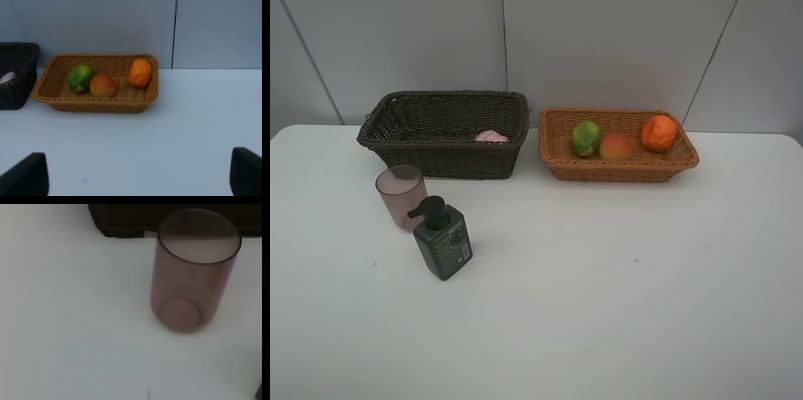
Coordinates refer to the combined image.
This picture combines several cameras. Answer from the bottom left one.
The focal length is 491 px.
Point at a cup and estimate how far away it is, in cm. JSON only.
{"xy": [195, 269], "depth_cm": 38.2}
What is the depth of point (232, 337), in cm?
46.3
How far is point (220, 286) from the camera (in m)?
0.409
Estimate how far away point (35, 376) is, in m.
0.423
